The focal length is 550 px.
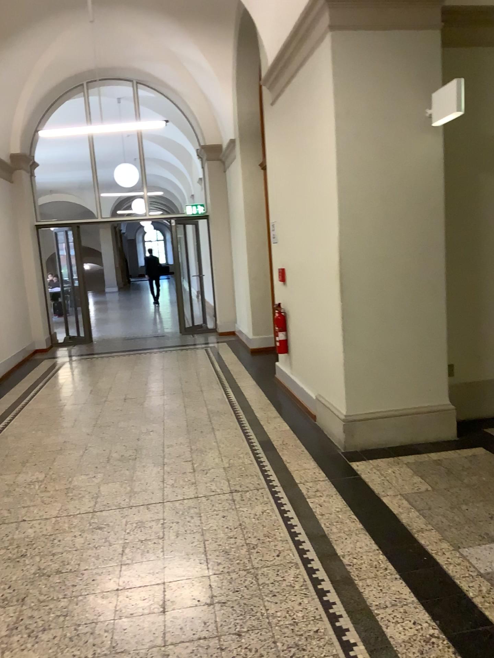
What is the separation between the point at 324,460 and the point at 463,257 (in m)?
1.87

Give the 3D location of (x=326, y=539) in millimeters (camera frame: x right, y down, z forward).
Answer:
(383, 1035, 2652)

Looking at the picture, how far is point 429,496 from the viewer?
3.03 m

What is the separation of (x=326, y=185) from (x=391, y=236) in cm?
56

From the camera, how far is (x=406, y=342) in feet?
12.6

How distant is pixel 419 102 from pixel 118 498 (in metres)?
3.20

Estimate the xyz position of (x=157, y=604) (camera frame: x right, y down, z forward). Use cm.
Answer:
(-38, 115, 226)

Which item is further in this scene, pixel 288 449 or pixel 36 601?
pixel 288 449

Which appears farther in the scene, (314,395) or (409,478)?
(314,395)

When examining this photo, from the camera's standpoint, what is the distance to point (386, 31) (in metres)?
3.56

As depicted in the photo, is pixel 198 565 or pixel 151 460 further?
pixel 151 460

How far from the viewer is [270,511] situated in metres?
2.99

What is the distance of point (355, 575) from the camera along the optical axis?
2.36 meters

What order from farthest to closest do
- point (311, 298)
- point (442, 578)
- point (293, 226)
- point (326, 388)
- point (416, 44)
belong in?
point (293, 226)
point (311, 298)
point (326, 388)
point (416, 44)
point (442, 578)

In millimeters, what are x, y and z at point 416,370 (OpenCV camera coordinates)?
(1198, 306, 3875)

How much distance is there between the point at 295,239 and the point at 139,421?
211 cm

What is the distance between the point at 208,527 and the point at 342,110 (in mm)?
2686

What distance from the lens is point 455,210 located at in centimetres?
412

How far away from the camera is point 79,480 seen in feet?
11.8

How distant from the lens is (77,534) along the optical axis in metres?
2.89

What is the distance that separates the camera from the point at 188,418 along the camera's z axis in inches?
187

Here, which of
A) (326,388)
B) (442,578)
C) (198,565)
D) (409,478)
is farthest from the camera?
(326,388)

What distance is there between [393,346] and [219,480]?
1512 mm
